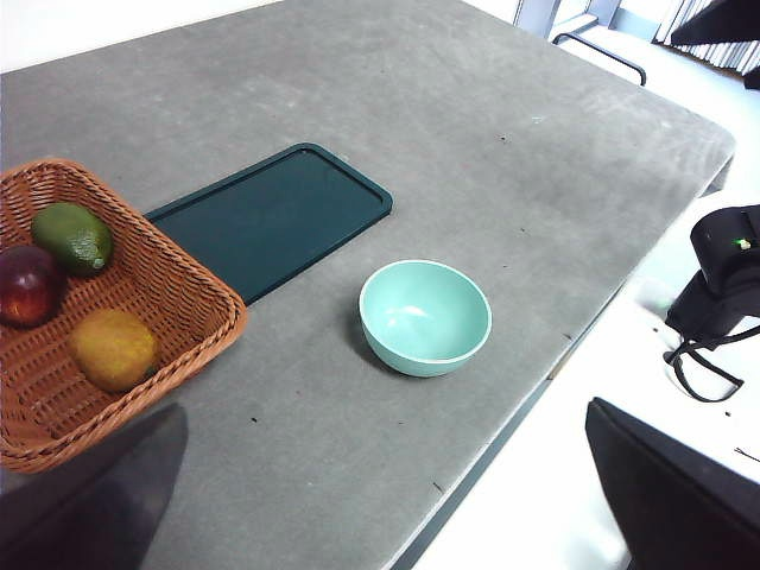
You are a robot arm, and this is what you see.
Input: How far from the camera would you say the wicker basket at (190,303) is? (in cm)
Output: 46.9 cm.
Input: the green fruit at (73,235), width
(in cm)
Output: 5.0 cm.
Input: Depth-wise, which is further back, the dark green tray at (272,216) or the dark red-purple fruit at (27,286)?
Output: The dark green tray.
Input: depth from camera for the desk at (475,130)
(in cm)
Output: 79.8 cm.
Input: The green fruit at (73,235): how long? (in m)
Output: 0.074 m.
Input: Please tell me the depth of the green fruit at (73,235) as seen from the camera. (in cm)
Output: 47.1 cm.
